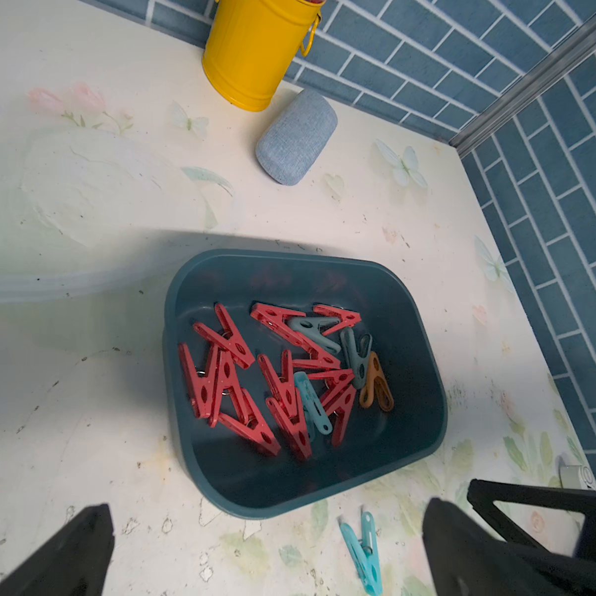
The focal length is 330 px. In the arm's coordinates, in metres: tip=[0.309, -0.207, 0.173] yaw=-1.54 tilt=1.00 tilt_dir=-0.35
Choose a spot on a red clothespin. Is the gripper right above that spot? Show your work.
Red clothespin: at (229, 342)
Where the gripper would land: (145, 490)
Gap right in the picture: about 0.049 m
Gap up in the picture: about 0.102 m
Picture right, in the arm's axes = (cos(yaw), sin(yaw)) = (cos(-1.54), sin(-1.54)) = (0.031, -1.000)
Picture up, in the arm's axes = (-sin(yaw), cos(yaw)) = (1.000, 0.031)
Move = gap right * picture right + gap up * picture up = 0.049 * (0.031, -1.000) + 0.102 * (1.000, 0.031) = (0.104, -0.046) m
Goal = tip + move = (0.309, -0.207) + (0.104, -0.046) = (0.413, -0.253) m
Distance to move = sqrt(0.104^2 + (-0.046)^2) = 0.114 m
Lined up (within 0.02 m)? 0.114 >= 0.02, so no
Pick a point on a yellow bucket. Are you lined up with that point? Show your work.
Yellow bucket: at (259, 30)
Where the gripper would land: (145, 490)
Gap right in the picture: about 0.035 m
Gap up in the picture: about 0.376 m
Picture right, in the arm's axes = (cos(yaw), sin(yaw)) = (cos(-1.54), sin(-1.54)) = (0.031, -1.000)
Picture up, in the arm's axes = (-sin(yaw), cos(yaw)) = (1.000, 0.031)
Move = gap right * picture right + gap up * picture up = 0.035 * (0.031, -1.000) + 0.376 * (1.000, 0.031) = (0.377, -0.023) m
Goal = tip + move = (0.309, -0.207) + (0.377, -0.023) = (0.686, -0.230) m
Distance to move = sqrt(0.377^2 + (-0.023)^2) = 0.378 m
Lined up (within 0.02 m)? 0.378 >= 0.02, so no
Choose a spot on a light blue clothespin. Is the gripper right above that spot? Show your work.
Light blue clothespin: at (315, 412)
Where the gripper would land: (145, 490)
Gap right in the picture: about 0.127 m
Gap up in the picture: about 0.053 m
Picture right, in the arm's axes = (cos(yaw), sin(yaw)) = (cos(-1.54), sin(-1.54)) = (0.031, -1.000)
Picture up, in the arm's axes = (-sin(yaw), cos(yaw)) = (1.000, 0.031)
Move = gap right * picture right + gap up * picture up = 0.127 * (0.031, -1.000) + 0.053 * (1.000, 0.031) = (0.057, -0.125) m
Goal = tip + move = (0.309, -0.207) + (0.057, -0.125) = (0.366, -0.332) m
Distance to move = sqrt(0.057^2 + (-0.125)^2) = 0.137 m
Lined up (within 0.02 m)? 0.137 >= 0.02, so no
